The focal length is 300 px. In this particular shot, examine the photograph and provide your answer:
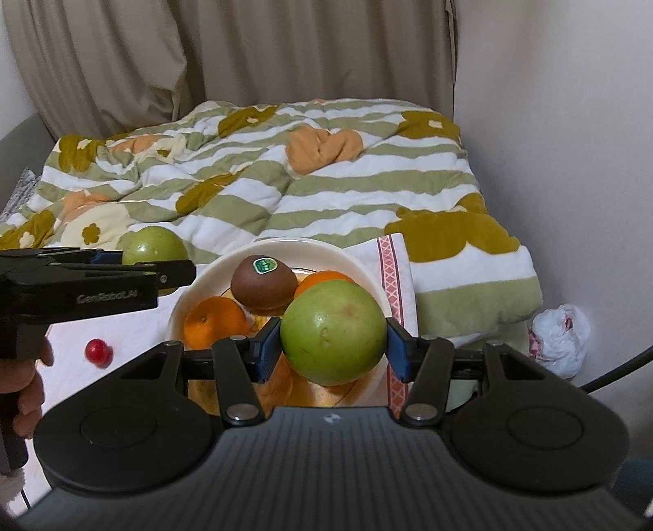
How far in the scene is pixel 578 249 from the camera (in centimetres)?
48.6

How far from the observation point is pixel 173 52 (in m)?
0.928

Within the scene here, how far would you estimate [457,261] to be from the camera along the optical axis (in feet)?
1.386

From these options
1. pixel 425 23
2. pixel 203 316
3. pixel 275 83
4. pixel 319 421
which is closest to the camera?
pixel 319 421

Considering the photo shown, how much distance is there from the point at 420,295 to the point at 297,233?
0.283 m

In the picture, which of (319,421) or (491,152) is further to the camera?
(491,152)

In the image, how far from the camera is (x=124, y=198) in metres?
0.779

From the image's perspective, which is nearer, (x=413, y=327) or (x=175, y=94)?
(x=413, y=327)

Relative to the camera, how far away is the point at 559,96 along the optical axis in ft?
1.488

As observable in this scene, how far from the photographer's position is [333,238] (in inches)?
21.33

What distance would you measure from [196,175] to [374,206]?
545 millimetres

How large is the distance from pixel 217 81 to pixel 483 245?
1.282m

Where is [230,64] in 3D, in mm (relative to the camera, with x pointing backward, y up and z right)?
(-1100, 811, -435)

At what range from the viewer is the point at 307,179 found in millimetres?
770

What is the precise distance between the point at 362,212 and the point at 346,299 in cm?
49.8

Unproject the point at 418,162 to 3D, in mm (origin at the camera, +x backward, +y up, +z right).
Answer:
(-740, 228, 227)

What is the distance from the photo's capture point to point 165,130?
1.064 meters

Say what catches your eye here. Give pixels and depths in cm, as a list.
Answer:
- striped floral quilt (327, 192): 72.7 cm
- white plastic bag (561, 339): 47.2 cm
- brown kiwi (263, 282): 26.7 cm
- small red fruit (98, 351): 24.7 cm
